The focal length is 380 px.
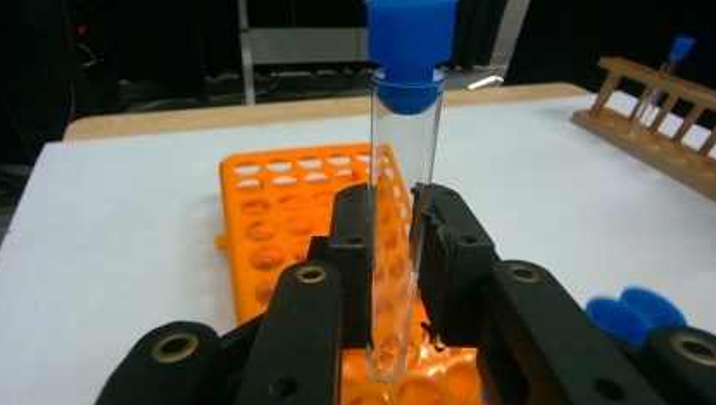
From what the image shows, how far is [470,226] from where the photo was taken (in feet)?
0.267

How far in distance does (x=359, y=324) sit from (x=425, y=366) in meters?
0.088

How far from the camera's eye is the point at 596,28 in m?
1.152

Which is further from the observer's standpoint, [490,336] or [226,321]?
[226,321]

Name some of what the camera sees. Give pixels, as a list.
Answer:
- clear test tube [402, 204]

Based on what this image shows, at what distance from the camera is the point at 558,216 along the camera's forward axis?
33.4 cm

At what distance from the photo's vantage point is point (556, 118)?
1.683 ft

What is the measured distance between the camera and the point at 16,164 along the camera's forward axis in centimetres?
114.4

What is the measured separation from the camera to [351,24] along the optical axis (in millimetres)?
2058

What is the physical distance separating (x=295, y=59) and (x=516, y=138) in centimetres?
148.8

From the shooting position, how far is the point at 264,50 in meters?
1.655

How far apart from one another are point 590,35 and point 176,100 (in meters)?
1.752

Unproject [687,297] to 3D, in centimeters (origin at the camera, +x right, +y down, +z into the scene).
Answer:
(24.0, 6.9, 27.0)

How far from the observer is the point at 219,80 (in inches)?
82.08

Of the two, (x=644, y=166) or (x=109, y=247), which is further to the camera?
(x=644, y=166)

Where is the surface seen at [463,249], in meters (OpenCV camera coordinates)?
(0.021, 0.009, 0.075)

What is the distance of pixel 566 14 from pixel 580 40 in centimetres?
11.1

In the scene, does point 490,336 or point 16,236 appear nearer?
point 490,336
